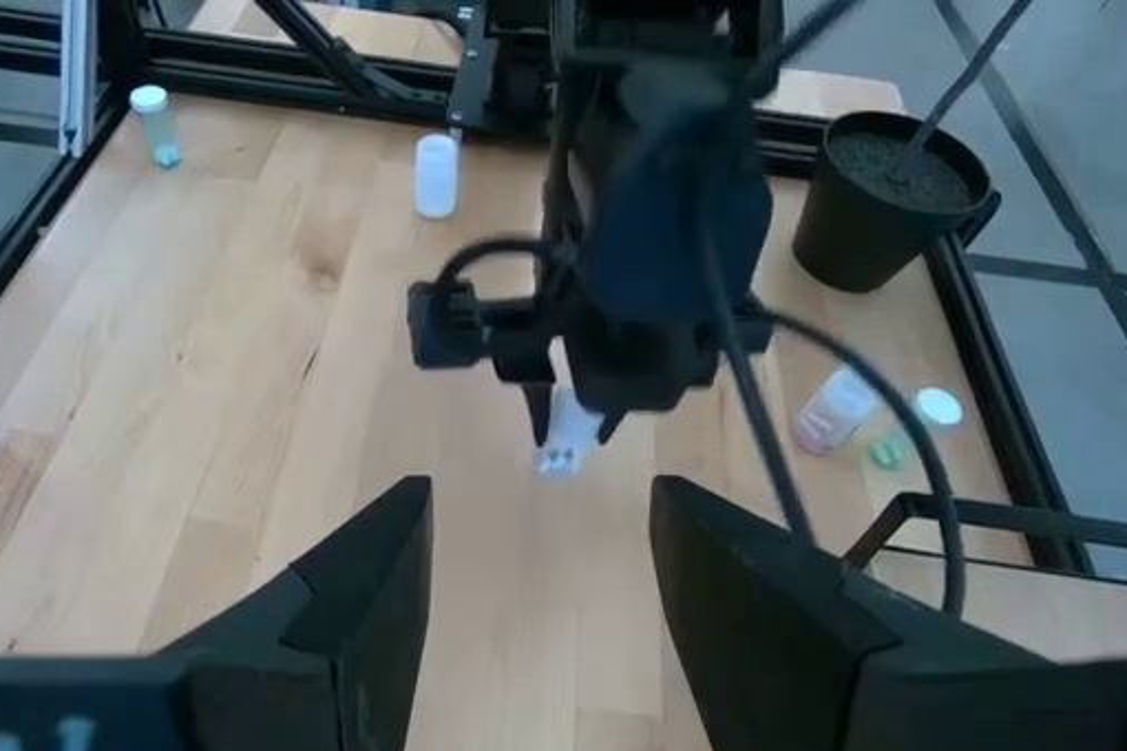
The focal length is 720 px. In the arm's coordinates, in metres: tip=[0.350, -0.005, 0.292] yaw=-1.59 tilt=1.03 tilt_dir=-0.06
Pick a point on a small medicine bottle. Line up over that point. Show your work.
Small medicine bottle: at (840, 407)
Where the gripper would land: below the picture
Gap right in the picture ≈ 0.237 m
Gap up in the picture ≈ 0.220 m
Picture right, in the arm's axes = (cos(yaw), sin(yaw)) = (cos(-1.59), sin(-1.59)) = (-0.019, -1.000)
Picture up, in the arm's axes = (-sin(yaw), cos(yaw)) = (1.000, -0.019)
Move = gap right × picture right + gap up × picture up = 0.237 × (-0.019, -1.000) + 0.220 × (1.000, -0.019) = (0.215, -0.241) m
Target = tip + move = (0.350, -0.005) + (0.215, -0.241) = (0.565, -0.246) m
Length of the move = √(0.215² + (-0.241)²) = 0.323 m
Lined up before moving (within 0.02 m)? 0.323 ≥ 0.02, so no
